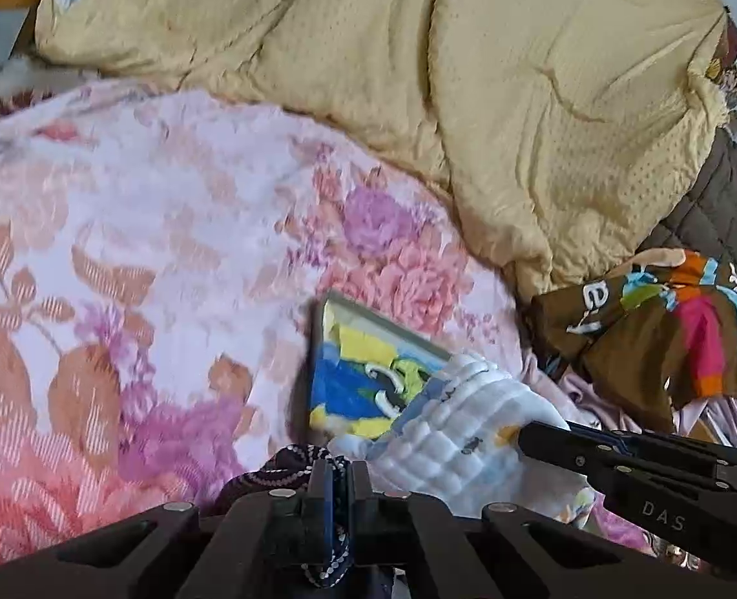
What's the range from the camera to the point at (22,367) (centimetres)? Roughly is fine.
15
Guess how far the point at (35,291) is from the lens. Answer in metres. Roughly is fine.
0.18
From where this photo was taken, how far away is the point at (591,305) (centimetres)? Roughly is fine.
76
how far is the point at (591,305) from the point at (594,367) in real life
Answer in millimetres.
119
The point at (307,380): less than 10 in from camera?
no
